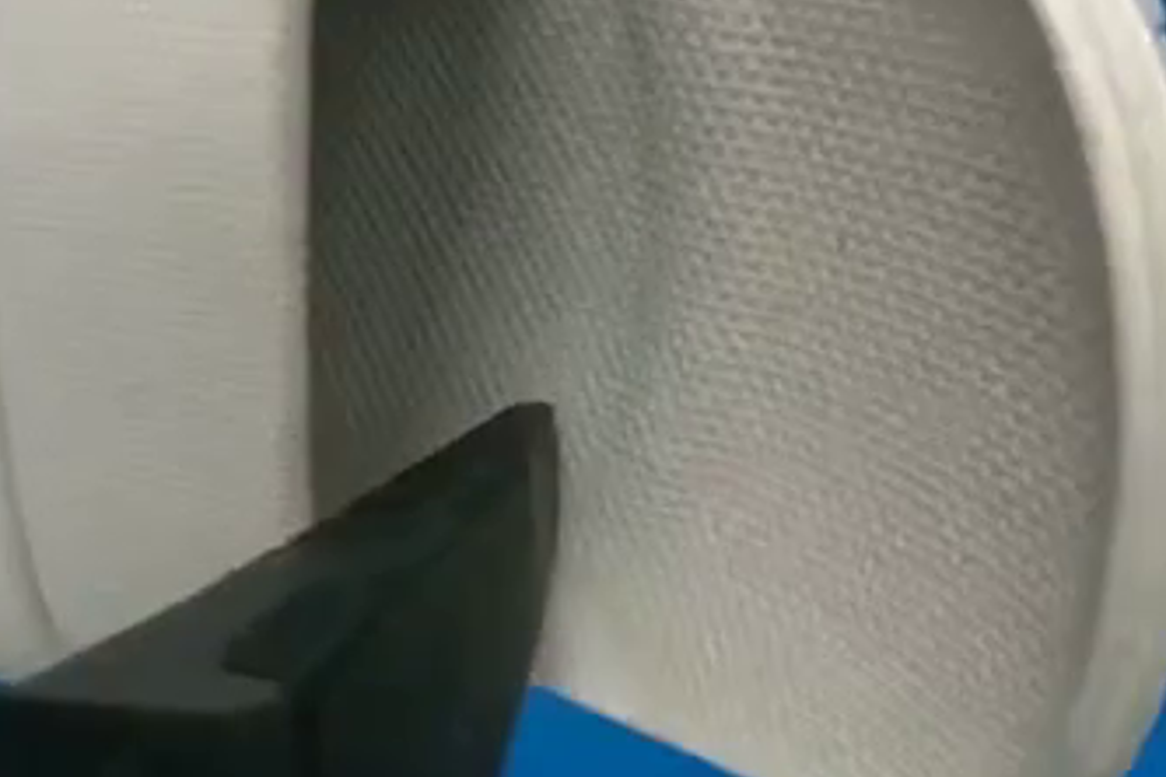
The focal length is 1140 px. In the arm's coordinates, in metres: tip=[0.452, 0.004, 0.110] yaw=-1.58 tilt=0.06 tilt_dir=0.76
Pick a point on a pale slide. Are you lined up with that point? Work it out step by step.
Pale slide: at (775, 218)
Going straight down, the gripper lands at: (842, 447)
Error right in the picture ≈ -0.006 m
Error up in the picture ≈ 0.025 m
Picture right, in the arm's axes = (cos(yaw), sin(yaw)) = (cos(-1.58), sin(-1.58)) = (-0.009, -1.000)
Picture up, in the arm's axes = (-sin(yaw), cos(yaw)) = (1.000, -0.009)
Move = error right × picture right + error up × picture up = -0.006 × (-0.009, -1.000) + 0.025 × (1.000, -0.009) = (0.025, 0.006) m
New position = tip + move = (0.452, 0.004) + (0.025, 0.006) = (0.477, 0.010) m
Length of the move = √(0.025² + 0.006²) = 0.026 m
Lined up (within 0.02 m)? 0.026 ≥ 0.02, so no
